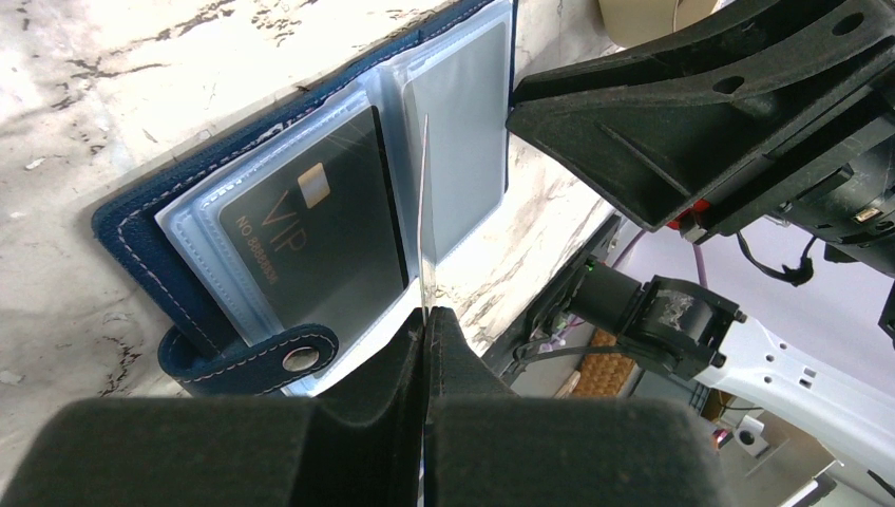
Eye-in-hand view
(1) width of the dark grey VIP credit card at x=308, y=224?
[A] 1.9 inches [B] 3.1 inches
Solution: [A]
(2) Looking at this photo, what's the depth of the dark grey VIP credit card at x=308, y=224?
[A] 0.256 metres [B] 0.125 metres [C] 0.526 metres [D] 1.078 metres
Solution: [B]
